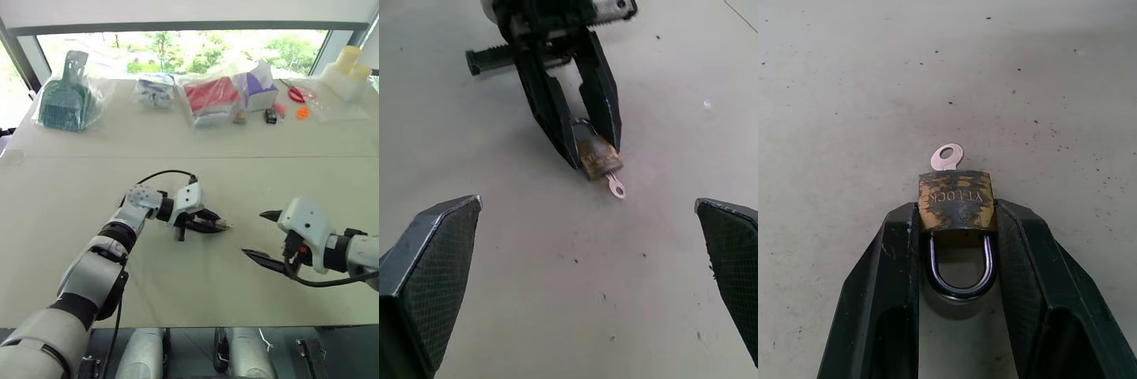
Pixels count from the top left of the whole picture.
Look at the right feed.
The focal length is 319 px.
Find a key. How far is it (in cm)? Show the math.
Location: (946, 158)
Endpoints: (931, 156), (963, 156)
Size in pixels = 963 − 931 = 32 px
True size ≈ 1.1 cm
Depth = focal length × true size ÷ size in pixels = 319 × 1.1 ÷ 32 = 11.0 cm
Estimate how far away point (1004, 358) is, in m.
0.08
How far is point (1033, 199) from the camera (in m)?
0.11
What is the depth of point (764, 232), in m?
0.10
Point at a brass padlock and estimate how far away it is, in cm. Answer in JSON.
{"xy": [956, 201], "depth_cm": 9.1}
